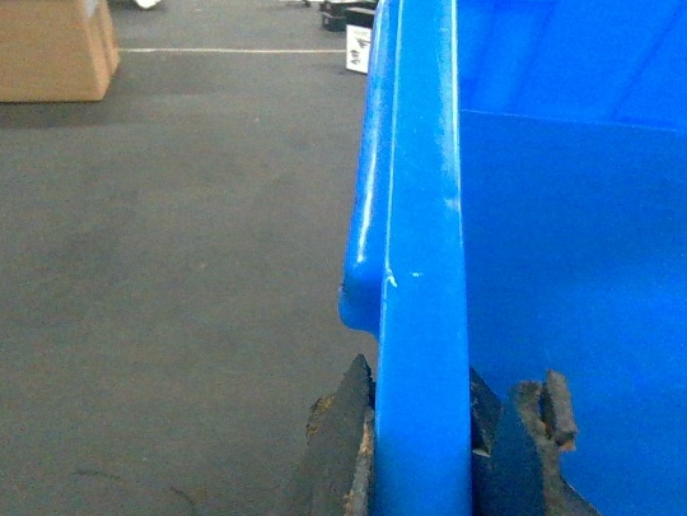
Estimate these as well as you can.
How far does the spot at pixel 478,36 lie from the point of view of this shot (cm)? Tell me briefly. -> From the viewpoint of this photo, the spot at pixel 478,36 is 25.7 centimeters away.
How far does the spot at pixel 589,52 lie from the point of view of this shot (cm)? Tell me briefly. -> From the viewpoint of this photo, the spot at pixel 589,52 is 26.2 centimeters away.
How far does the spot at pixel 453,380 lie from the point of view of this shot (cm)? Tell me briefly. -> From the viewpoint of this photo, the spot at pixel 453,380 is 8.0 centimeters away.
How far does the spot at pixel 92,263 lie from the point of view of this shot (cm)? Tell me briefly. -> From the viewpoint of this photo, the spot at pixel 92,263 is 58.5 centimeters away.
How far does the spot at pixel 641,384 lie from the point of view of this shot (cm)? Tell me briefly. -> From the viewpoint of this photo, the spot at pixel 641,384 is 24.4 centimeters away.
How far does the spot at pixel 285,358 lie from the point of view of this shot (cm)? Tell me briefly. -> From the viewpoint of this photo, the spot at pixel 285,358 is 47.6 centimeters away.
